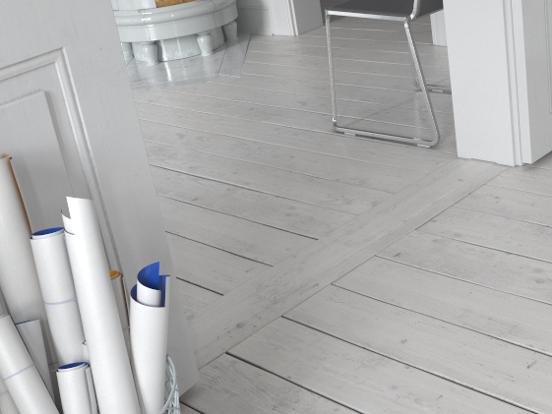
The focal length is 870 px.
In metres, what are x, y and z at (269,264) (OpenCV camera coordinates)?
(-0.02, 0.15, 2.36)

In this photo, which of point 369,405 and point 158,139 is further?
point 158,139

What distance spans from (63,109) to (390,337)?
866 mm

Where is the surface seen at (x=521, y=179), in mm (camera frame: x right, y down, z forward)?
(740, -83, 2583)

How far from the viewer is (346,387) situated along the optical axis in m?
1.78

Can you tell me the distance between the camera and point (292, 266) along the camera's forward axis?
2301mm

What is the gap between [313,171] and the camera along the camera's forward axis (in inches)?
115

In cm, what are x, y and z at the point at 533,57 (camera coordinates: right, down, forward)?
(76, -44, 252)

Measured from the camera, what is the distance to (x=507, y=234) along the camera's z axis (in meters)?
2.28

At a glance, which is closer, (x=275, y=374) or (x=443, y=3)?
(x=275, y=374)

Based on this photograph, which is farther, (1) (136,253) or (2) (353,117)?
(2) (353,117)

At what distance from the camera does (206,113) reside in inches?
150

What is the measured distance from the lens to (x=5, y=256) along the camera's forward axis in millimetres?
1332

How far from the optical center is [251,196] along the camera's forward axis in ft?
9.28

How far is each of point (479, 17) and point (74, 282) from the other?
1.68m

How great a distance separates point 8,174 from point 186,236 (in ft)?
4.29

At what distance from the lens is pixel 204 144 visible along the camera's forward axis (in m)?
3.41

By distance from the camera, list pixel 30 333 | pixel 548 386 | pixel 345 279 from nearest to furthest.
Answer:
pixel 30 333 → pixel 548 386 → pixel 345 279

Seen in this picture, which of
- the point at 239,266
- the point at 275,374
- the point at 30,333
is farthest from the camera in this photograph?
the point at 239,266

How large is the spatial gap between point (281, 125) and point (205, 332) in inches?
60.7

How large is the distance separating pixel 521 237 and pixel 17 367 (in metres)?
1.42

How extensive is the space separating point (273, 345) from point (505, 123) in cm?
113

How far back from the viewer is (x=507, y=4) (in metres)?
2.49
